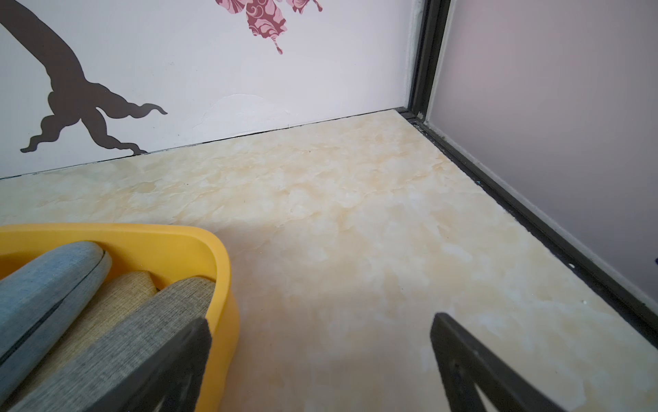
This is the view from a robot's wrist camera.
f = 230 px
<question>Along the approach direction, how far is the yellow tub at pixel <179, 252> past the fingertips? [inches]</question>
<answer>approximately 3.4 inches</answer>
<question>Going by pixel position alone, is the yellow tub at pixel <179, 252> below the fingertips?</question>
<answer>no</answer>
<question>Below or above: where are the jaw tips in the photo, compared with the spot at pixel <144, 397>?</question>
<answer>above</answer>
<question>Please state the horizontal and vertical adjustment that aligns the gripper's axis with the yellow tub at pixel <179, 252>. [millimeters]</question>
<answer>118 millimeters left, then 32 millimeters down</answer>
